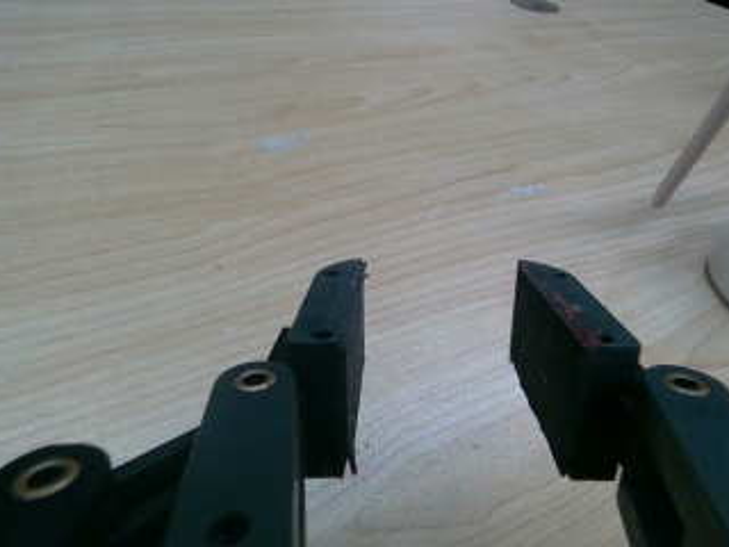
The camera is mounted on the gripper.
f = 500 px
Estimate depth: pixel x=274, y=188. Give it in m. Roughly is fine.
0.23
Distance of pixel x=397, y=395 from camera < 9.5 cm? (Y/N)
N
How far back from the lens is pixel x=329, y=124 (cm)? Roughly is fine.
27
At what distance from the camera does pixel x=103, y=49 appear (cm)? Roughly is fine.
32
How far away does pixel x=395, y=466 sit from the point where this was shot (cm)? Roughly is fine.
14
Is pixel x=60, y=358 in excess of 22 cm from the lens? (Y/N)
N
